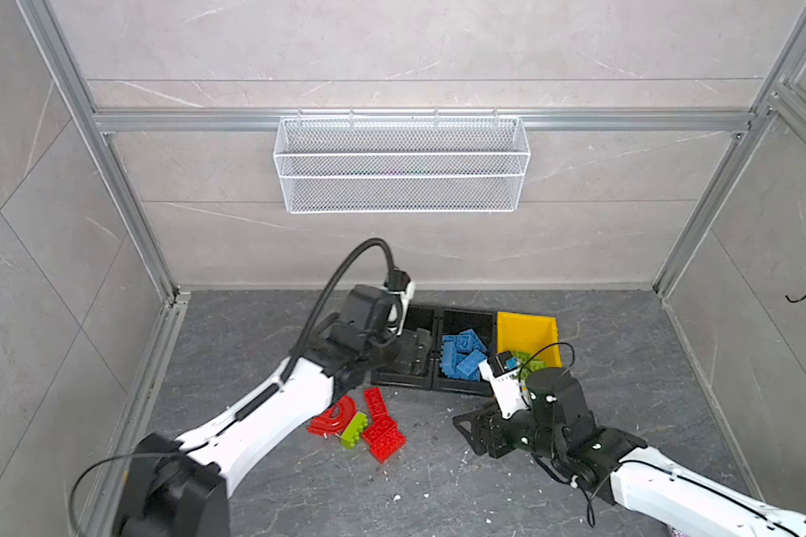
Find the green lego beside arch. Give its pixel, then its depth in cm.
(357, 425), 97.1 cm
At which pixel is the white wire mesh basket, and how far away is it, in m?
(354, 162), 0.919 m
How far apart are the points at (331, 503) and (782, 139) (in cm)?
101.4
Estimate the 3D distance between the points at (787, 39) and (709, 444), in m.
0.705
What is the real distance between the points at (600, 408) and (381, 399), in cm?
43.4
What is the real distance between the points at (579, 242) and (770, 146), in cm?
37.6
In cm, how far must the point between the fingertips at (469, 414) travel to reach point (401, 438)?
17.5
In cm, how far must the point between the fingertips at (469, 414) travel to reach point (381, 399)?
22.8
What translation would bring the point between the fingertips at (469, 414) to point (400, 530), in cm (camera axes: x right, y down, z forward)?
-11.3, 19.9, 2.2
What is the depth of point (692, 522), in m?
0.519
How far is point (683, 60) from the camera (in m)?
0.870
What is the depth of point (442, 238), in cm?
116.5
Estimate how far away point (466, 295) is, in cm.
122.1
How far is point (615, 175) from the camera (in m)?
1.043
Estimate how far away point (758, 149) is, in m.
0.964
